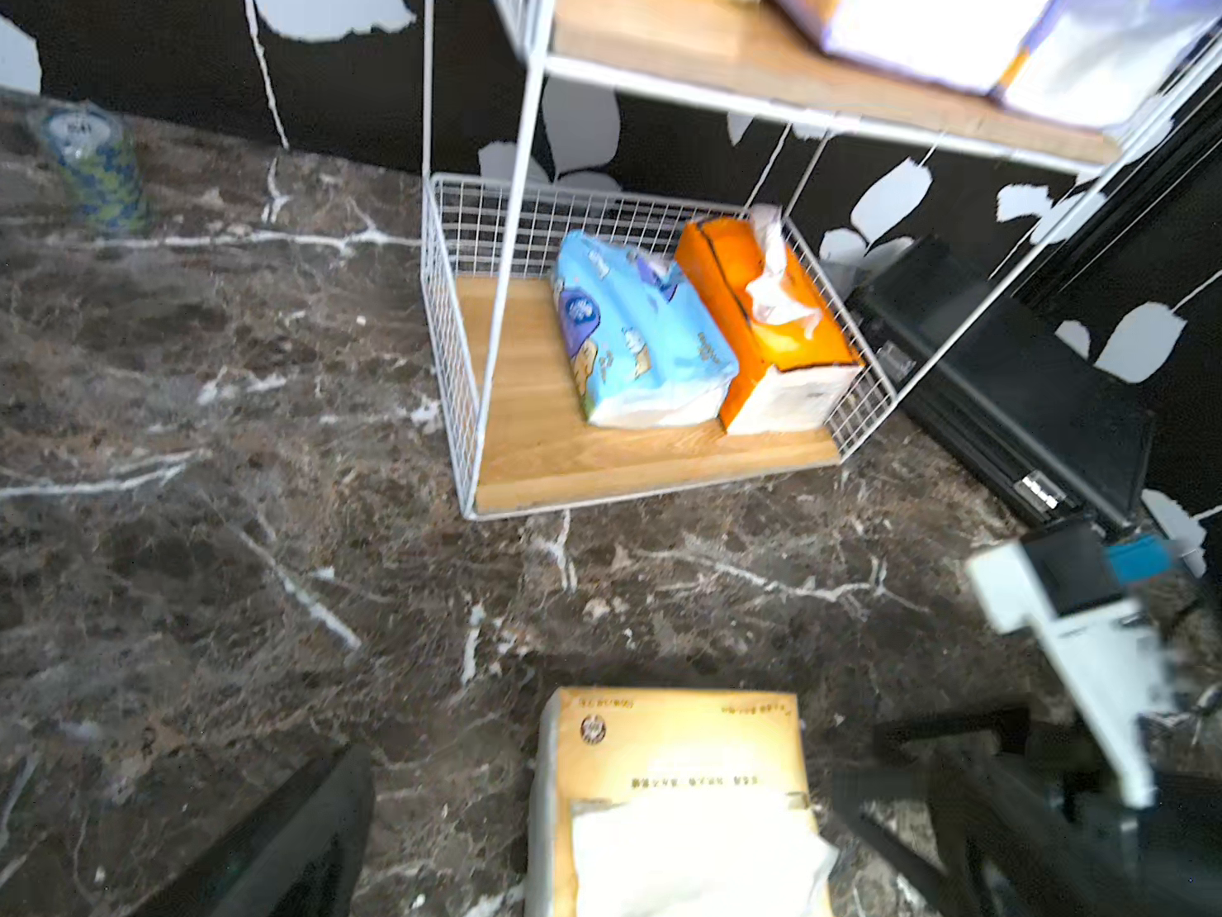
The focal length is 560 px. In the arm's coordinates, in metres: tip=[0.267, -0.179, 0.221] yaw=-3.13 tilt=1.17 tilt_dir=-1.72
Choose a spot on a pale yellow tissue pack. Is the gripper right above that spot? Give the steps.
Pale yellow tissue pack: at (680, 819)
Spot straight below the gripper: (500, 870)
Error right in the image ≈ 0.062 m
Error up in the image ≈ 0.013 m
Image right, in the arm's axes = (cos(yaw), sin(yaw)) = (cos(-3.13), sin(-3.13)) = (-1.000, -0.012)
Image up, in the arm's axes = (-sin(yaw), cos(yaw)) = (0.012, -1.000)
Move = error right · image right + error up · image up = 0.062 · (-1.000, -0.012) + 0.013 · (0.012, -1.000) = (-0.062, -0.014) m
New position = tip + move = (0.267, -0.179) + (-0.062, -0.014) = (0.205, -0.193) m
Distance to move = √((-0.062)² + (-0.014)²) = 0.064 m
Lined up (within 0.02 m)? 0.064 ≥ 0.02, so no
